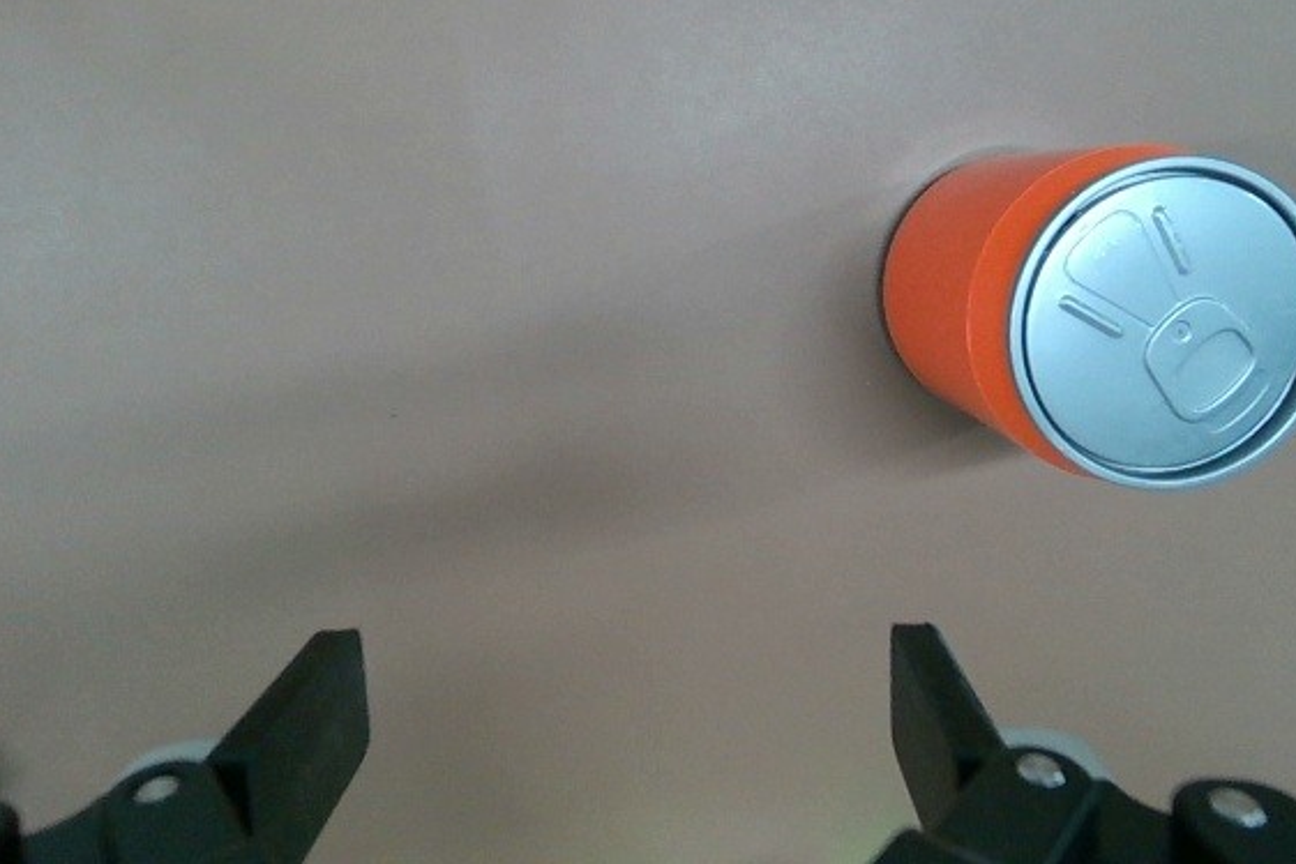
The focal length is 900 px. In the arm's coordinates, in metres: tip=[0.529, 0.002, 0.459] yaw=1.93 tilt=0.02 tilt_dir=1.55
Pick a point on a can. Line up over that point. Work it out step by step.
Can: at (1126, 305)
Going straight down, the gripper lands at: (651, 317)
Error right in the picture ≈ 0.235 m
Error up in the picture ≈ 0.027 m
Picture right, in the arm's axes = (cos(yaw), sin(yaw)) = (cos(1.93), sin(1.93)) = (-0.352, 0.936)
Picture up, in the arm's axes = (-sin(yaw), cos(yaw)) = (-0.936, -0.352)
Move = error right × picture right + error up × picture up = 0.235 × (-0.352, 0.936) + 0.027 × (-0.936, -0.352) = (-0.108, 0.210) m
Target = tip + move = (0.529, 0.002) + (-0.108, 0.210) = (0.421, 0.212) m
Length of the move = √((-0.108)² + 0.210²) = 0.236 m
Lined up to begin with (within 0.02 m)? 0.236 ≥ 0.02, so no
